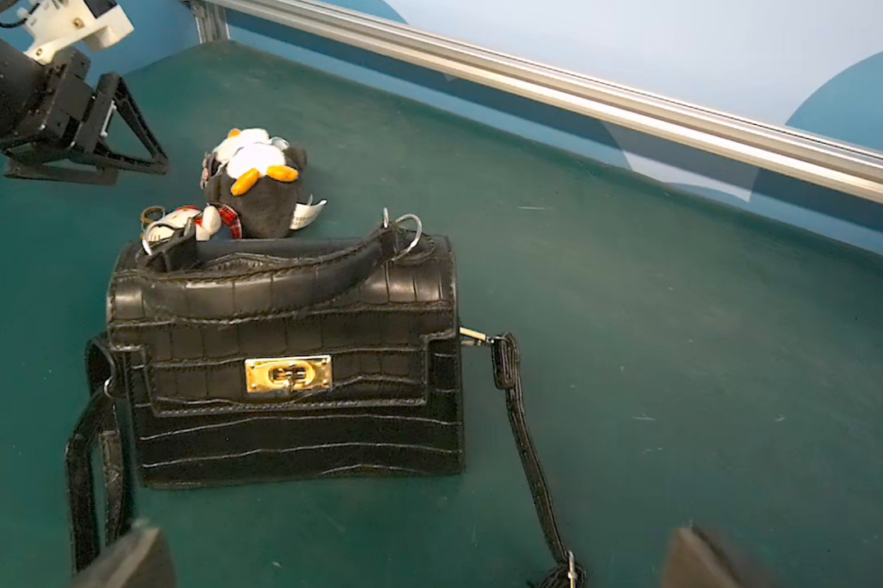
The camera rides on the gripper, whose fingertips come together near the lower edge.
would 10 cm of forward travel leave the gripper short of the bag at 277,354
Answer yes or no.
Yes.
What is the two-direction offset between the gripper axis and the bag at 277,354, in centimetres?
6.9 cm left / 8.3 cm down.
